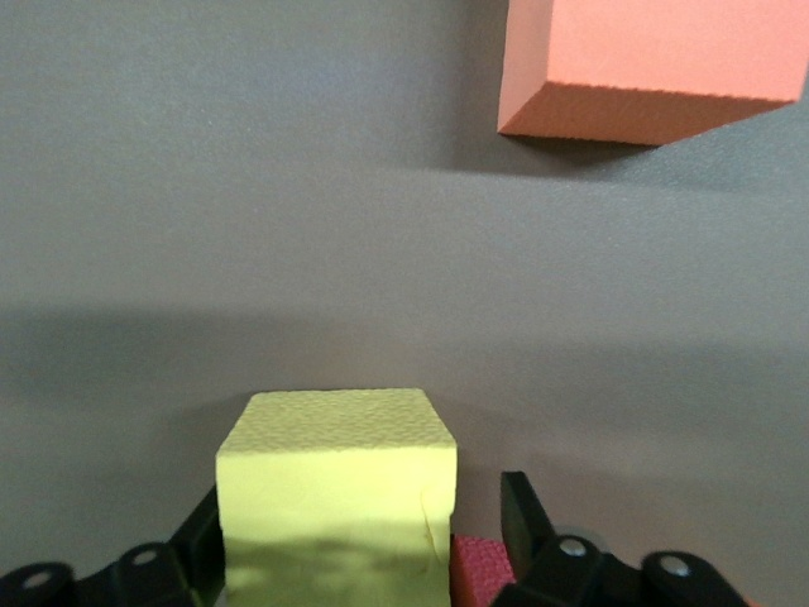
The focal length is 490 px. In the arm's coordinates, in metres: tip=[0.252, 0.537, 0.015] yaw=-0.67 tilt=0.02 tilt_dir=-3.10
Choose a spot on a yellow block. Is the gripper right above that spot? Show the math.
Yellow block: at (335, 481)
Going straight down, the gripper lands at: (375, 483)
Offset right in the picture: about -0.006 m
Offset up in the picture: about 0.022 m
Picture right, in the arm's axes = (cos(yaw), sin(yaw)) = (cos(-0.67), sin(-0.67)) = (0.784, -0.621)
Picture up, in the arm's axes = (-sin(yaw), cos(yaw)) = (0.621, 0.784)
Move = offset right * picture right + offset up * picture up = -0.006 * (0.784, -0.621) + 0.022 * (0.621, 0.784) = (0.009, 0.021) m
Goal = tip + move = (0.252, 0.537) + (0.009, 0.021) = (0.261, 0.558) m
Length of the move = sqrt(0.009^2 + 0.021^2) = 0.023 m
Lined up (within 0.02 m)? 0.023 >= 0.02, so no
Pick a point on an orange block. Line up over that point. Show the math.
Orange block: at (655, 72)
Going straight down, the gripper lands at: (375, 483)
Offset right in the picture: about 0.069 m
Offset up in the picture: about 0.119 m
Picture right, in the arm's axes = (cos(yaw), sin(yaw)) = (cos(-0.67), sin(-0.67)) = (0.784, -0.621)
Picture up, in the arm's axes = (-sin(yaw), cos(yaw)) = (0.621, 0.784)
Move = offset right * picture right + offset up * picture up = 0.069 * (0.784, -0.621) + 0.119 * (0.621, 0.784) = (0.128, 0.050) m
Goal = tip + move = (0.252, 0.537) + (0.128, 0.050) = (0.380, 0.587) m
Length of the move = sqrt(0.128^2 + 0.050^2) = 0.137 m
Lined up to begin with (within 0.02 m)? 0.137 >= 0.02, so no
